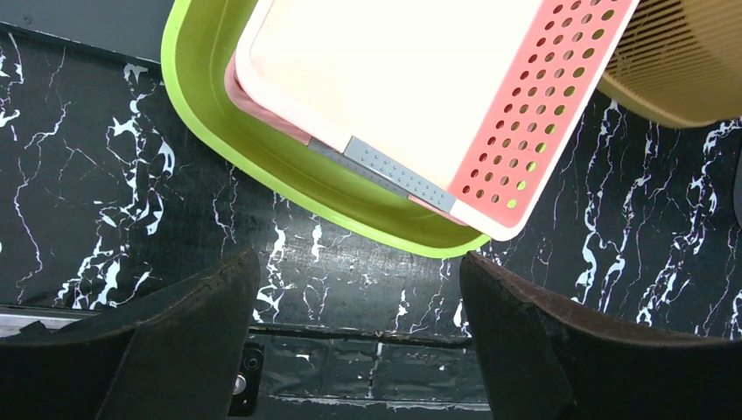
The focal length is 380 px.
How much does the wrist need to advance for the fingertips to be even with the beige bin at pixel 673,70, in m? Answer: 0.226 meters in the pointing direction.
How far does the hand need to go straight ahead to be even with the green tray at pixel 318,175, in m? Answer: About 0.155 meters, forward only.
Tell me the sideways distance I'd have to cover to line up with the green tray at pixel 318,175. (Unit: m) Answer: Close to 0.038 meters to the left.
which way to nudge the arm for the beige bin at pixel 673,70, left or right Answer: Right, judging by the image.
